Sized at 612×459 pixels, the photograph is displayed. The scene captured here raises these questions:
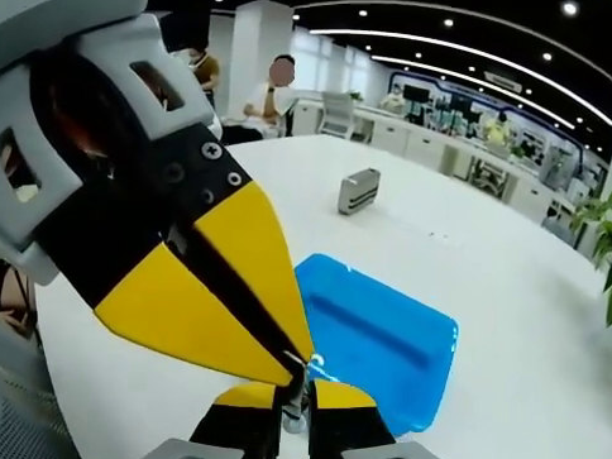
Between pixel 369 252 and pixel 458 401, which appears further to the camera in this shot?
pixel 369 252

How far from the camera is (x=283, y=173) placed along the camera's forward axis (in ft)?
2.11

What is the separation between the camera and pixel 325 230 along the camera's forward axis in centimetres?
43.2

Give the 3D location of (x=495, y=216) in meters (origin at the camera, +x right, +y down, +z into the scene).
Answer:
(0.553, -0.047, 0.639)

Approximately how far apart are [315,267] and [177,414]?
0.663ft

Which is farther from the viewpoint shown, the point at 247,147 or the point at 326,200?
the point at 247,147

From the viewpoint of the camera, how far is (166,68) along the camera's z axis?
62 mm

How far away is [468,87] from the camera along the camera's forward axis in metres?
4.40

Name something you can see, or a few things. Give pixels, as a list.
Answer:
- tweezers (292, 414)

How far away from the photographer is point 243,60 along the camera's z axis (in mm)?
3287

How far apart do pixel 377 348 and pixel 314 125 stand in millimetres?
3048

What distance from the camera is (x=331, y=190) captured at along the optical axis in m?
0.59

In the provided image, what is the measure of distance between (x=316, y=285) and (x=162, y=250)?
0.846ft

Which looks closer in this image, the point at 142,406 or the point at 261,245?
the point at 261,245

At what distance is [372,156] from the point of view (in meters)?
0.94

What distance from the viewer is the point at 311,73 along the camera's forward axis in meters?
4.66

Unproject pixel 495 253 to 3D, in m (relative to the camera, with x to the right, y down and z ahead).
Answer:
(0.393, 0.042, 0.452)

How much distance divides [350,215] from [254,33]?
386.3 centimetres
